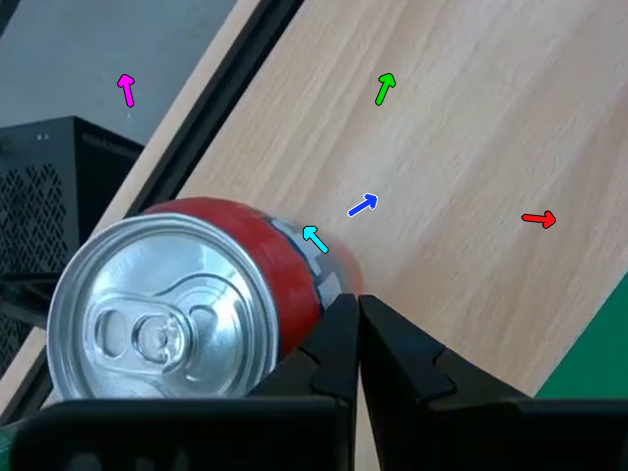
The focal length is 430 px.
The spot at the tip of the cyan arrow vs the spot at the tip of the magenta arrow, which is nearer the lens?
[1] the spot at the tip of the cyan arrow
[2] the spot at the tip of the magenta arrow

1

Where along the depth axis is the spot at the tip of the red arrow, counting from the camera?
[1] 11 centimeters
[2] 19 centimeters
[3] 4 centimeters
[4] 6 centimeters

2

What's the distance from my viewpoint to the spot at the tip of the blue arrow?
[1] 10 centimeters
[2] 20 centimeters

2

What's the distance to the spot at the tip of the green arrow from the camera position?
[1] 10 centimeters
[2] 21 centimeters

2

